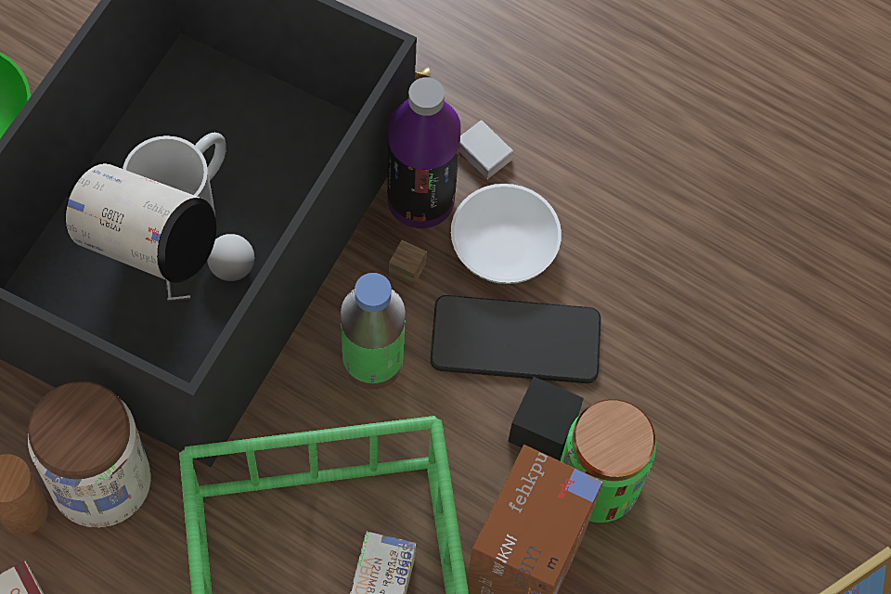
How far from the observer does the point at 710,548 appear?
1528 mm

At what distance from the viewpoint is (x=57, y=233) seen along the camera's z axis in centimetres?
162.7

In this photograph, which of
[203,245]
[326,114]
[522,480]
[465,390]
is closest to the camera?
[522,480]

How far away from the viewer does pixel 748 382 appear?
1.59m

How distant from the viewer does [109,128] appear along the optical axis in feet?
5.46

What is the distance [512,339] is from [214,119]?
0.36m

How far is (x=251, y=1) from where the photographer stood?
1.60 m

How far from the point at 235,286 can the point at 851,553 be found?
598mm

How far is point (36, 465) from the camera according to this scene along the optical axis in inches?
55.67

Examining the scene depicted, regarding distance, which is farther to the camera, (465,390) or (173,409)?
(465,390)

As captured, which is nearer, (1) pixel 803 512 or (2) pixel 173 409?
(2) pixel 173 409

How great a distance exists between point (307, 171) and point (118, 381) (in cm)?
31.5

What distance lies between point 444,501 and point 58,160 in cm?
48.2

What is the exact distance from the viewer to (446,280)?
1626mm

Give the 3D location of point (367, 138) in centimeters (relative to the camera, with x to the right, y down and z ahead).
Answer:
(-6.8, -13.8, 153.3)

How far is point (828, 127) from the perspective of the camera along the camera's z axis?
67.34 inches

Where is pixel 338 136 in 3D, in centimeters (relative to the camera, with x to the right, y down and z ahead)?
(-10.2, -15.3, 168.2)
